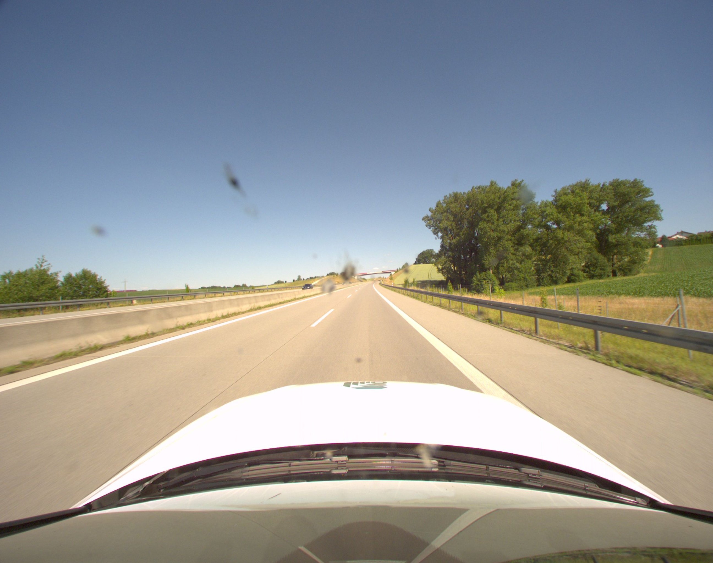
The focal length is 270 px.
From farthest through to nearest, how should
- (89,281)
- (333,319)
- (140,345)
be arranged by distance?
(89,281) > (333,319) > (140,345)

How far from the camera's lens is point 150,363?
5.23 m

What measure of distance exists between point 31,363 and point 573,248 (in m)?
102

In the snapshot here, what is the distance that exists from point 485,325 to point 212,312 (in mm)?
10964

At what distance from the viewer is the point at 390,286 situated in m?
56.5

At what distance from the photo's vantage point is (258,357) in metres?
5.48

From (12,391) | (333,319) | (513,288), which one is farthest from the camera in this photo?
(513,288)

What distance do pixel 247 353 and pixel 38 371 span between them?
135 inches

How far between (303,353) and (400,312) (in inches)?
325

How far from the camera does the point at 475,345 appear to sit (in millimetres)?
6234

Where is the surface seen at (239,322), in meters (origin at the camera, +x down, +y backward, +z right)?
(1.67, -10.69, -4.89)

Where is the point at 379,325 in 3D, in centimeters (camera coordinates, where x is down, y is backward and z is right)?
(159, -933, 62)

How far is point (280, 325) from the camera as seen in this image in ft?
32.0

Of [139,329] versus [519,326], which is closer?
[139,329]

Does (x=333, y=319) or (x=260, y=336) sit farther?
(x=333, y=319)

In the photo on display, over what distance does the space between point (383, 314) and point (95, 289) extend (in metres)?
46.5

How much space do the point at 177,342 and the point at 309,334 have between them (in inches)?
136

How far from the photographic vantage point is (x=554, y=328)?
9674 millimetres

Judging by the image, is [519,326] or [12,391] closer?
[12,391]

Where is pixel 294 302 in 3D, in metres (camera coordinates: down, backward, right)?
(1.77, -21.54, -5.44)

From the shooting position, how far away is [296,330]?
8726 millimetres

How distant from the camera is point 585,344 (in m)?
6.10

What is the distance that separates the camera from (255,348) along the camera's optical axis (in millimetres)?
6222
